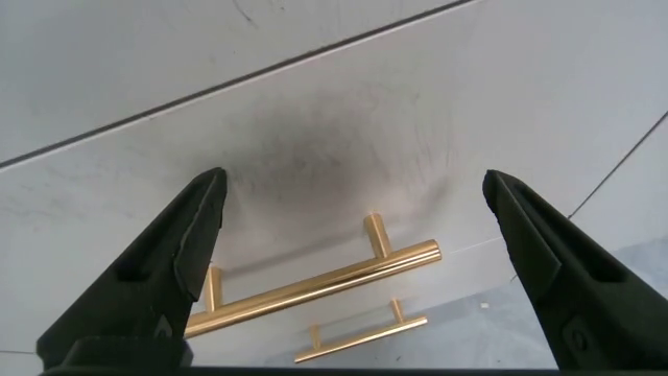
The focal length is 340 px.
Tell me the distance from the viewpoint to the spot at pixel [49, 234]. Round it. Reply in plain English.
From the viewpoint of this photo, the spot at pixel [49, 234] is 6 inches away.

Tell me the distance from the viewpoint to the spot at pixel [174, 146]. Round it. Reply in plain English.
From the viewpoint of this photo, the spot at pixel [174, 146] is 5 inches away.

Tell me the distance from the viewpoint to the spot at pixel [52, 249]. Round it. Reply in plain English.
From the viewpoint of this photo, the spot at pixel [52, 249] is 6 inches away.

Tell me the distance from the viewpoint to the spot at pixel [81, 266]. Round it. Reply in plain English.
From the viewpoint of this photo, the spot at pixel [81, 266] is 6 inches away.

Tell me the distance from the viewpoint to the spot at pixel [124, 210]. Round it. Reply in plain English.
From the viewpoint of this photo, the spot at pixel [124, 210] is 5 inches away.

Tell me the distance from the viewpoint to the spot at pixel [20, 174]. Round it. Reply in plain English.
From the viewpoint of this photo, the spot at pixel [20, 174] is 5 inches away.

